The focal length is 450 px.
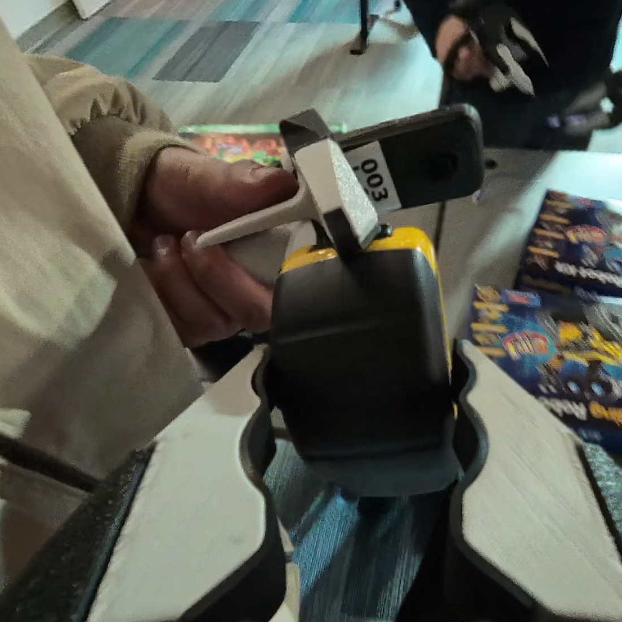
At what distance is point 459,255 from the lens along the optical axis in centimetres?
82.4

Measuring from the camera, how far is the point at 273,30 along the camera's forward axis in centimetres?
363.1

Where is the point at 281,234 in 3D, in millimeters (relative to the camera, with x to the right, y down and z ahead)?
(-10, -31, 213)

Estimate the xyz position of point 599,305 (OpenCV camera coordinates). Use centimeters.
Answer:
(42.2, -0.5, 61.6)

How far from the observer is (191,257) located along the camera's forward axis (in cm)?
22.3

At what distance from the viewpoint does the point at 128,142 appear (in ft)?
0.840

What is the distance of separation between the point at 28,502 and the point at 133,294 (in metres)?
0.095

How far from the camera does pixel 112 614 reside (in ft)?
0.196

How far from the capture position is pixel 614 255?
2.249 feet

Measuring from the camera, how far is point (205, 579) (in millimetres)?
63

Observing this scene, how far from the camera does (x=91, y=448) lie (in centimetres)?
19.7

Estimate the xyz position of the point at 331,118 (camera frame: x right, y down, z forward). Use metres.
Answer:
(0.154, -1.016, 2.740)

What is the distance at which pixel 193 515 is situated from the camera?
74 millimetres
